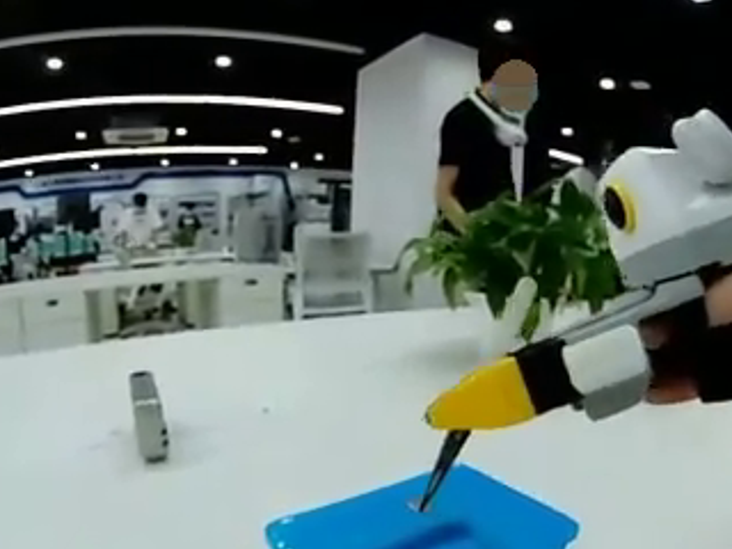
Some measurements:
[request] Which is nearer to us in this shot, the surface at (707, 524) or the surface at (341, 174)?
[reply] surface at (707, 524)
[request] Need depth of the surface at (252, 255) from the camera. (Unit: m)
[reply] 3.50
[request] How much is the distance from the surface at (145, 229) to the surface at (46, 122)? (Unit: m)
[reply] 1.89
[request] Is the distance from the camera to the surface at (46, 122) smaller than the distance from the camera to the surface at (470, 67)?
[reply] no
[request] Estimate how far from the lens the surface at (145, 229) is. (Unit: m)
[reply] 4.91
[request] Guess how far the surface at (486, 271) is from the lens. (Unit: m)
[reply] 0.77
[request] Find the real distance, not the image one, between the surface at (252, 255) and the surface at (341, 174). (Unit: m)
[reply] 2.31
